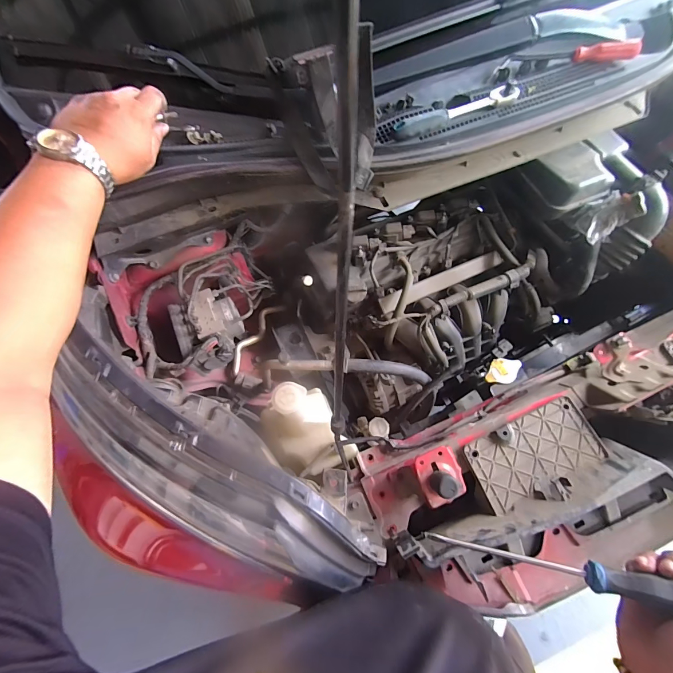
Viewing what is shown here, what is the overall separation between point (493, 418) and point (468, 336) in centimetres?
23.0

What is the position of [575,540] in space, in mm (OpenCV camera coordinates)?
(357, 304, 499)

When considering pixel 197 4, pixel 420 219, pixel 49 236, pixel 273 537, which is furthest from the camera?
pixel 197 4

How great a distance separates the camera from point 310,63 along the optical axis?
374 millimetres

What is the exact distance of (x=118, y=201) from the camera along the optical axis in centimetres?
44.5

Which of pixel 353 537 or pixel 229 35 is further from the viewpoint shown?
pixel 229 35

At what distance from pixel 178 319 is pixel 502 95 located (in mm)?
611

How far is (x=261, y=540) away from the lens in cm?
39.4

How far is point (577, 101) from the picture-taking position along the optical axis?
1.582ft

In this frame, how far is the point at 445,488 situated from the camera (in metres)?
0.419

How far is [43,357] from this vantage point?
284 millimetres

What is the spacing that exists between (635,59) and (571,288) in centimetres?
37.4

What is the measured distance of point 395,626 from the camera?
0.305 meters

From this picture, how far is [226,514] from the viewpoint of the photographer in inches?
15.61

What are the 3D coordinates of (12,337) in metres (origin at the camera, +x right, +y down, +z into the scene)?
(-0.251, 0.001, 0.260)

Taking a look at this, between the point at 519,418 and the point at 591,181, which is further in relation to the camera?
the point at 591,181

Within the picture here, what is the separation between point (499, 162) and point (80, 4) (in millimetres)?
1494

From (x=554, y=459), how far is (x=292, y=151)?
0.572 m

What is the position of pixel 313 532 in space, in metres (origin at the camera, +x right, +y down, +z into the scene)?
(-0.027, 0.235, 0.402)

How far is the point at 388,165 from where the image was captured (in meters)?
0.447

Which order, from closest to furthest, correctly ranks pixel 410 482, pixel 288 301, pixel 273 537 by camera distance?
pixel 273 537, pixel 410 482, pixel 288 301

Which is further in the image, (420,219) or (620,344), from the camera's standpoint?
(420,219)

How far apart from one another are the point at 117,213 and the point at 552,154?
75.2 cm
